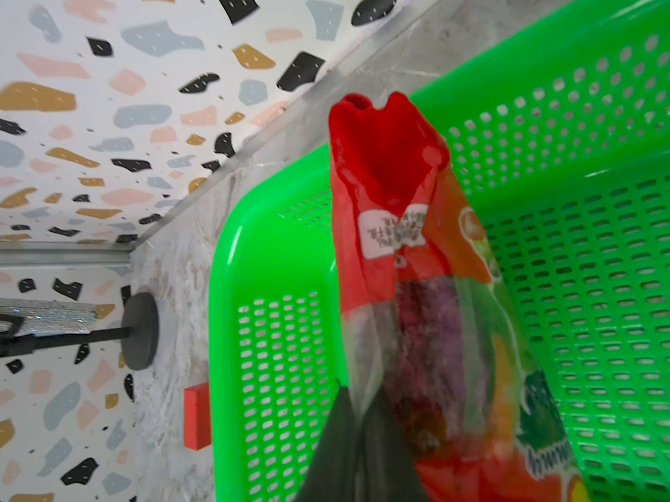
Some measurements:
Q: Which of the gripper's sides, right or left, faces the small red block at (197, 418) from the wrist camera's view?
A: Left.
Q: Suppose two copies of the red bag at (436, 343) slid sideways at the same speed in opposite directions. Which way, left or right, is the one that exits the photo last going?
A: Left.
